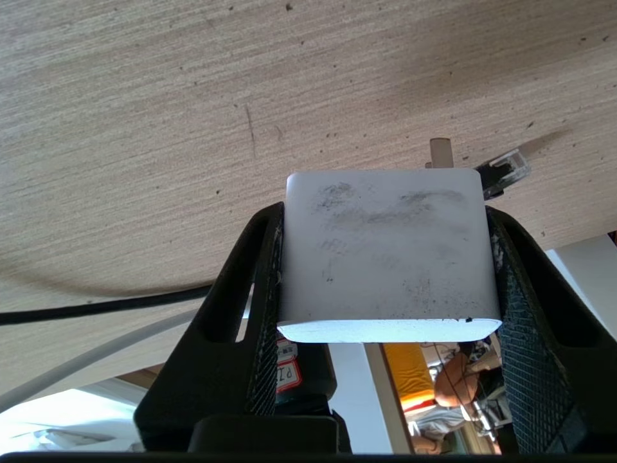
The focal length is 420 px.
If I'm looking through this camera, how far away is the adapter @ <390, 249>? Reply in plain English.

The range from the camera to the adapter @ <390, 249> is 10.8 centimetres.

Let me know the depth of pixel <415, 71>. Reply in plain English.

Looking through the camera, pixel <415, 71> is about 15.4 centimetres away.

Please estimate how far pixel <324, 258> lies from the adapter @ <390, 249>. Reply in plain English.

The actual distance between pixel <324, 258> and the adapter @ <390, 249> is close to 1.8 centimetres.

